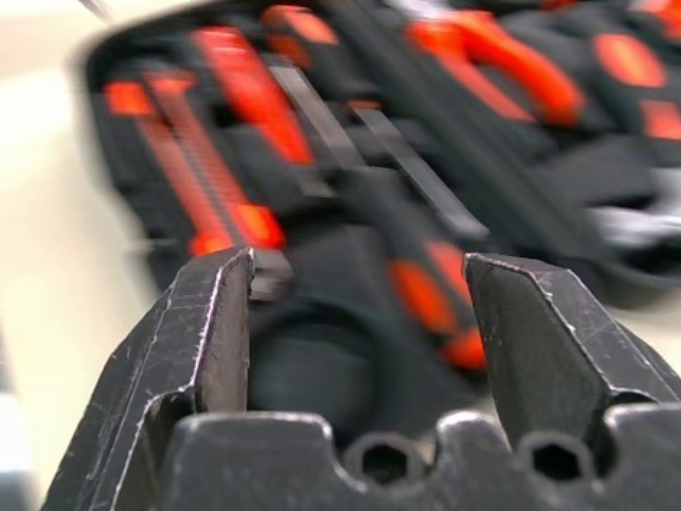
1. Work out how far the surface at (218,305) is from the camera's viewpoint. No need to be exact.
Approximately 0.07 m.
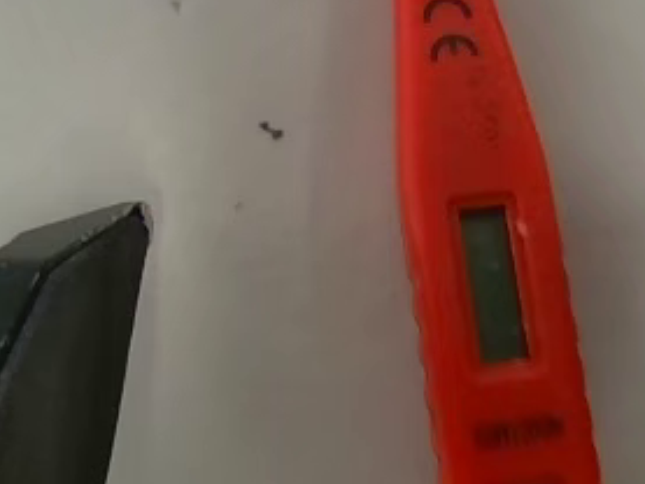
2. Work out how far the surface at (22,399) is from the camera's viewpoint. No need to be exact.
Approximately 0.07 m.
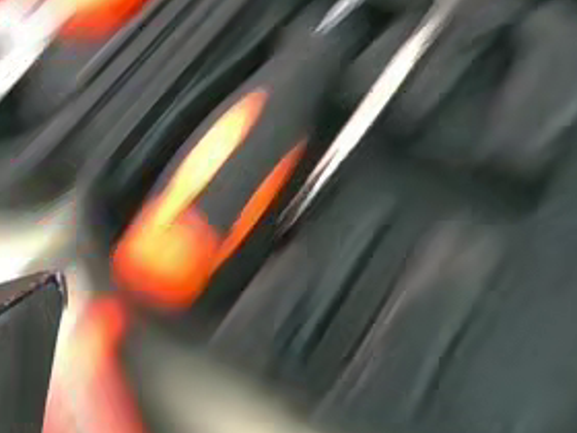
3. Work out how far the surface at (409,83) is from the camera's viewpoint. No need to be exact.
Approximately 0.20 m.
